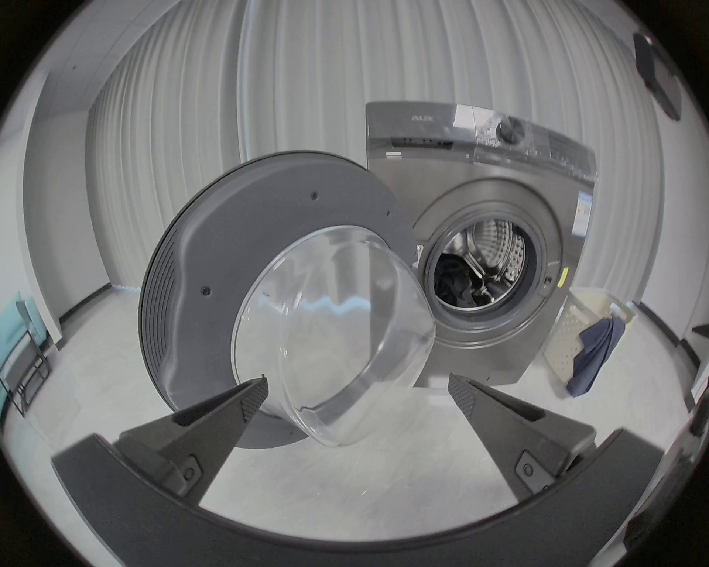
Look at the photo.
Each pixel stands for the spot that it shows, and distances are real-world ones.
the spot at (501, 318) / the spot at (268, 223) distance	583 millimeters
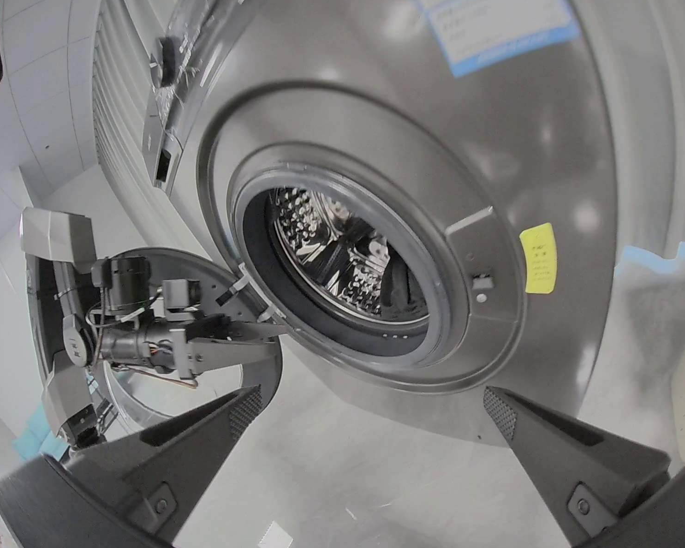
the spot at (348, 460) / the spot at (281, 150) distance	691 millimeters
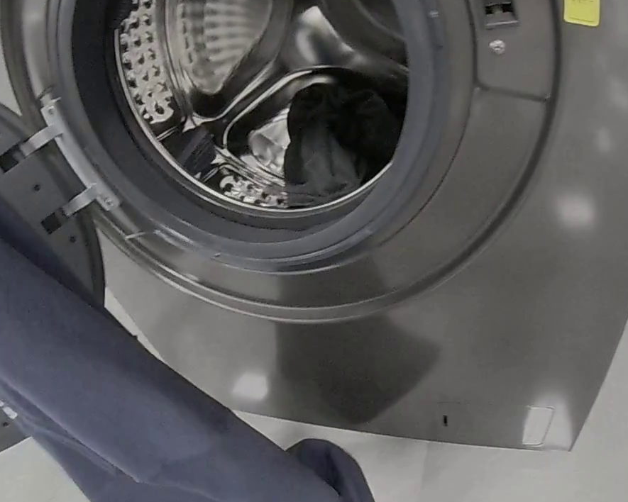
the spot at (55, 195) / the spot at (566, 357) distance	505 millimeters
